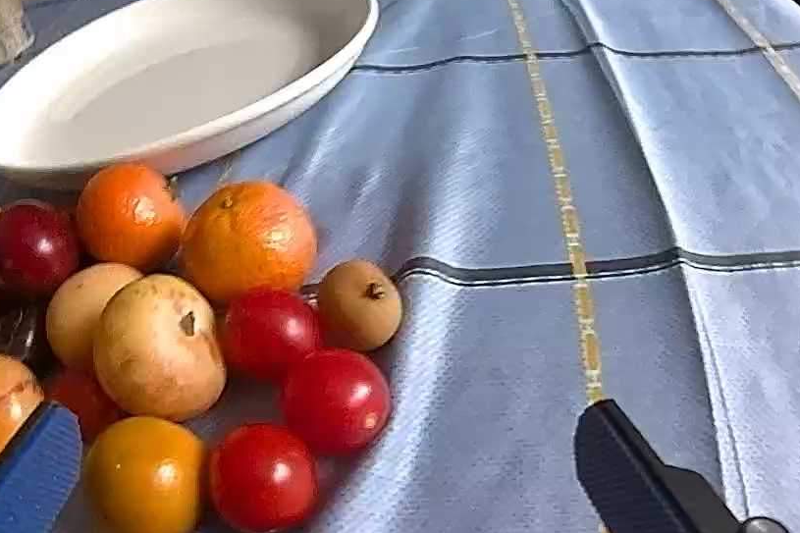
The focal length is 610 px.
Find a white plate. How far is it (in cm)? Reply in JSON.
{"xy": [189, 73], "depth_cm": 37.6}
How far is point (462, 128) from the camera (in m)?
0.28
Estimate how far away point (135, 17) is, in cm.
42.8
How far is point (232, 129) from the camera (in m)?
0.25
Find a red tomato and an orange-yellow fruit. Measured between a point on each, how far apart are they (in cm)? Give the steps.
Red tomato: at (332, 397), depth: about 16.0 cm
Orange-yellow fruit: at (249, 237), depth: about 20.0 cm
Gap across the image: about 5.1 cm
Depth gap = 20.0 - 16.0 = 4.0 cm
Straight-line distance = sqrt(gap across the image^2 + depth gap^2) = sqrt(5.1^2 + 4.0^2) = 6.5 cm
